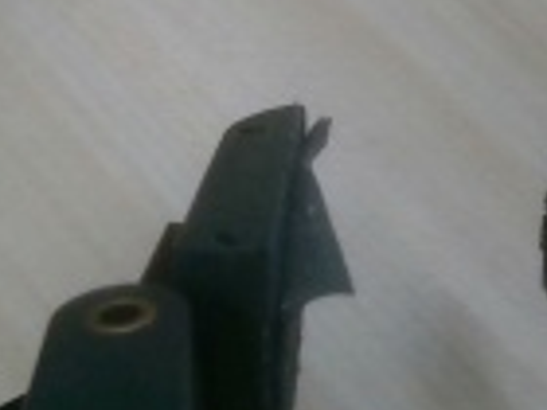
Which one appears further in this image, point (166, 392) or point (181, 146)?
point (181, 146)

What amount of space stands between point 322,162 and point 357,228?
0.54 inches

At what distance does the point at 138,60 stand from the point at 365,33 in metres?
0.043

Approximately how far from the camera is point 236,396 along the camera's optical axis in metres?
0.075

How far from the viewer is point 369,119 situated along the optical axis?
154 millimetres

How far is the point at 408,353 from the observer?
0.139 meters

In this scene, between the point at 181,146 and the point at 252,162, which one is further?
the point at 181,146

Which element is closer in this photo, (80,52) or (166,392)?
(166,392)

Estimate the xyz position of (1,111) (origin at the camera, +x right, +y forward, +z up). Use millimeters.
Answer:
(-48, 158, 17)

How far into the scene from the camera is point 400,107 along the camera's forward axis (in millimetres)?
154

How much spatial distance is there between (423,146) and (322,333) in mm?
38

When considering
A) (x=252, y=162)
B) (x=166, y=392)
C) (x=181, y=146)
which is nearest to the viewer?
(x=166, y=392)

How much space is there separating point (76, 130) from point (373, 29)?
2.28 inches

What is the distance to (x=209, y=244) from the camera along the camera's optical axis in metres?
0.074

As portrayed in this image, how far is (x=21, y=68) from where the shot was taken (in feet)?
0.527

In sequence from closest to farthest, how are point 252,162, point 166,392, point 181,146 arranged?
point 166,392 → point 252,162 → point 181,146

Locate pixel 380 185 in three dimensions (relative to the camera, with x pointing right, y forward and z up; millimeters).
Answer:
(19, 149, 4)

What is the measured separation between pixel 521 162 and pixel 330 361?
4.9 cm

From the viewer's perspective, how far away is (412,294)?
14.2cm

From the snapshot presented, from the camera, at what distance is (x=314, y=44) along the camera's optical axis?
159 mm

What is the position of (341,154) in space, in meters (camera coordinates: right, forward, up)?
(0.012, 0.152, 0.009)

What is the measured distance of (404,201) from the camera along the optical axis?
14.8 centimetres

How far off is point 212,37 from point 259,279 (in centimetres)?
9.6
